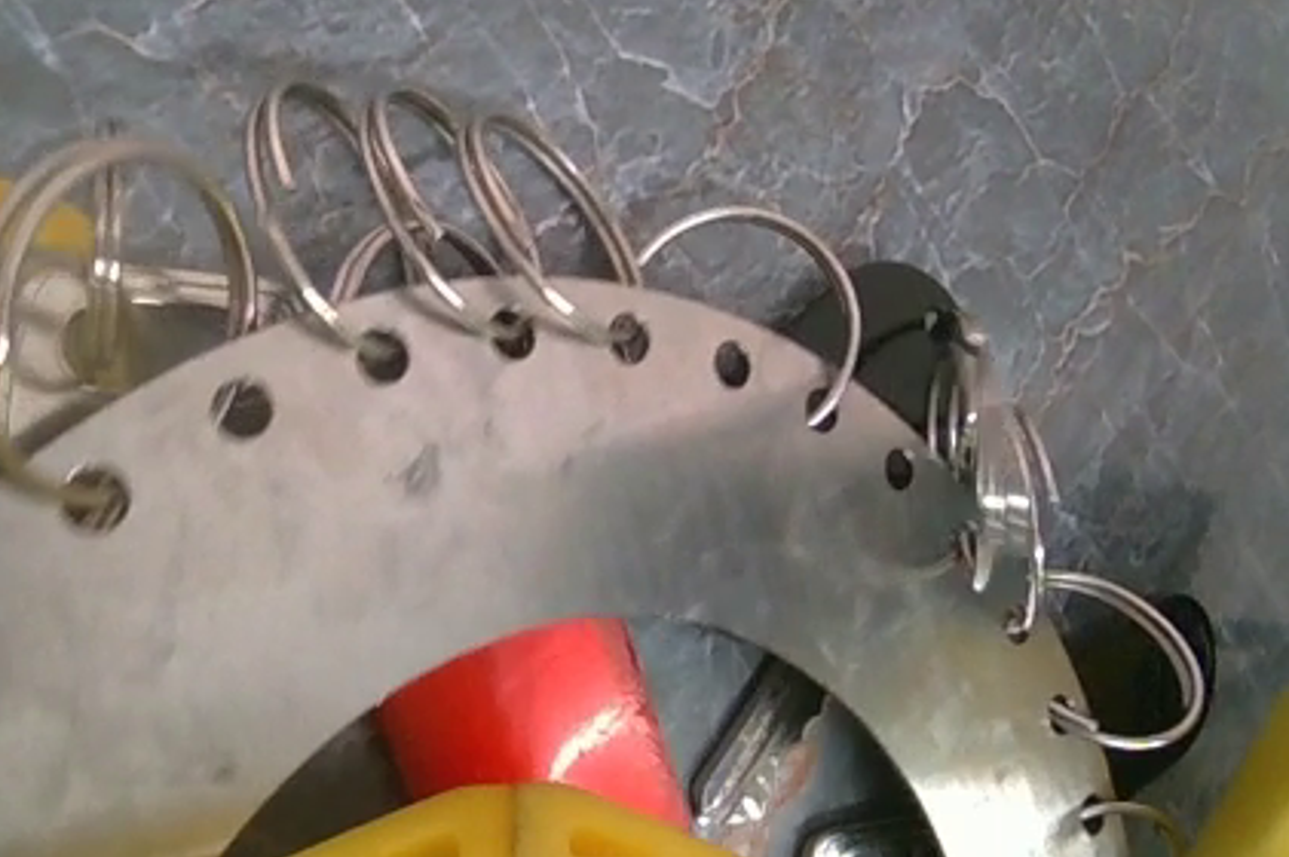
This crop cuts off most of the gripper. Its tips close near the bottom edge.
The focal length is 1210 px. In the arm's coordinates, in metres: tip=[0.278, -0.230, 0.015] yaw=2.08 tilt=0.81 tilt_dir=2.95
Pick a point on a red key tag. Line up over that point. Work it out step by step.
Red key tag: pixel (543, 708)
Spot straight below the gripper: (468, 831)
Offset right in the picture ~ 0.001 m
Offset up in the picture ~ 0.011 m
Picture right, in the arm's axes = (cos(yaw), sin(yaw)) = (cos(2.08), sin(2.08)) = (-0.487, 0.873)
Picture up, in the arm's axes = (-sin(yaw), cos(yaw)) = (-0.873, -0.487)
Move = offset right * picture right + offset up * picture up = 0.001 * (-0.487, 0.873) + 0.011 * (-0.873, -0.487) = (-0.010, -0.004) m
Target = tip + move = (0.278, -0.230) + (-0.010, -0.004) = (0.268, -0.234) m
Distance to move = sqrt((-0.010)**2 + (-0.004)**2) = 0.011 m
Lined up to begin with (within 0.02 m)? 0.011 < 0.02, so yes
